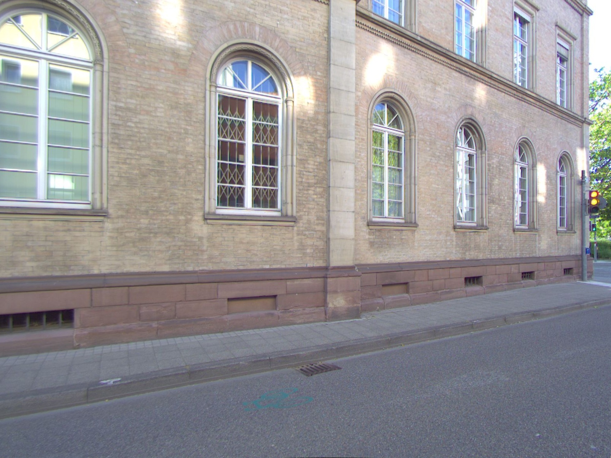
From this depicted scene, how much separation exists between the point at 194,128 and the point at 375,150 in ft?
13.9

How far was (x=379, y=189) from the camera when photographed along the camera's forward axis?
8.48 metres

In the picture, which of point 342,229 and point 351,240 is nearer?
point 342,229

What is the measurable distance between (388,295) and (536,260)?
6913 mm

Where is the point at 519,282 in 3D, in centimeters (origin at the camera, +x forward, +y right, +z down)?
(1105, 654, 157)

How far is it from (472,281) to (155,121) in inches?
334

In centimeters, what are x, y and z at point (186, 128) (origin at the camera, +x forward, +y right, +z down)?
(596, -182, -149)

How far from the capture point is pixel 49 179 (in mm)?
5875

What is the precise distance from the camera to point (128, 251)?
5627 mm

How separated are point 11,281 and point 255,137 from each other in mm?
4076

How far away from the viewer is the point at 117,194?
5582 millimetres

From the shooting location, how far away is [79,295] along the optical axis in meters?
5.28

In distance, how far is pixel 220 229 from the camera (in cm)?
615

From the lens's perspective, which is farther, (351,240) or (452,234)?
(452,234)

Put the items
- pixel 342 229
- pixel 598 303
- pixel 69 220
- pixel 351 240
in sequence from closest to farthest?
pixel 69 220 → pixel 342 229 → pixel 351 240 → pixel 598 303

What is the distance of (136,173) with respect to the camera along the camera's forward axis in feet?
18.7

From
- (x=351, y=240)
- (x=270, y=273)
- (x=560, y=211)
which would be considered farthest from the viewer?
(x=560, y=211)

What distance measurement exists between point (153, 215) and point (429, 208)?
6138 mm

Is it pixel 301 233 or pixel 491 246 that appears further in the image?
pixel 491 246

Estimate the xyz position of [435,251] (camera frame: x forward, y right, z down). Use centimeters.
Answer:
(904, 319, 53)

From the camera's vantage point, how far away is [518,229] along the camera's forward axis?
11.3 metres

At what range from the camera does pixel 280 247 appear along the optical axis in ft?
21.6

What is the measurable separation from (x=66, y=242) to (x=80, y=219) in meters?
0.35
